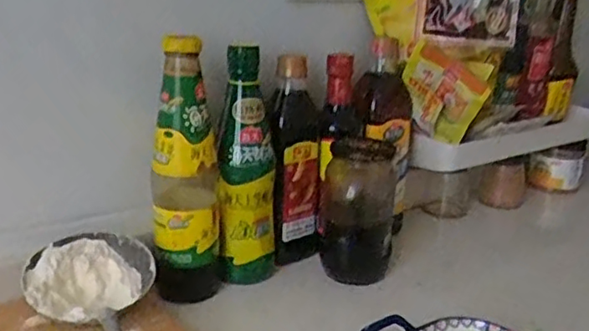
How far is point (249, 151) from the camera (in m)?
0.632
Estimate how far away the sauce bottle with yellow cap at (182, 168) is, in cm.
61.8
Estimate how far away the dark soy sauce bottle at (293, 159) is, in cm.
70.9
